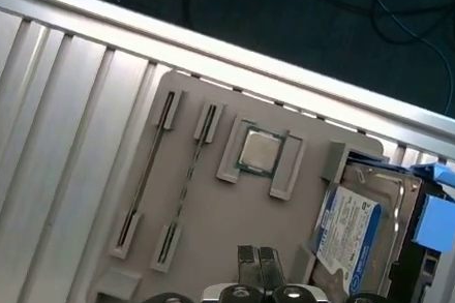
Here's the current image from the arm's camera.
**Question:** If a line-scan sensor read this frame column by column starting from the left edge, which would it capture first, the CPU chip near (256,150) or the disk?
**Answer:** the CPU chip

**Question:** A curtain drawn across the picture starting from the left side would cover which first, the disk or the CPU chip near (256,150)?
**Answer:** the CPU chip

